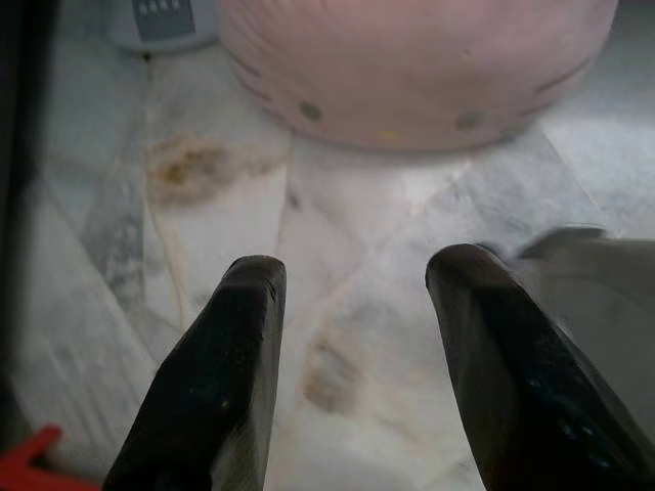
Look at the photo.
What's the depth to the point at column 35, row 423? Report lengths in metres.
~0.831 metres
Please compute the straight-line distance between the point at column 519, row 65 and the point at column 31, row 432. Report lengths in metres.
~1.057 metres
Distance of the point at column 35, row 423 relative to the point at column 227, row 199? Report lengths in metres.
~0.619 metres
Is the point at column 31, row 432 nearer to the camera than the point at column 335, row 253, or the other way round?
The point at column 335, row 253
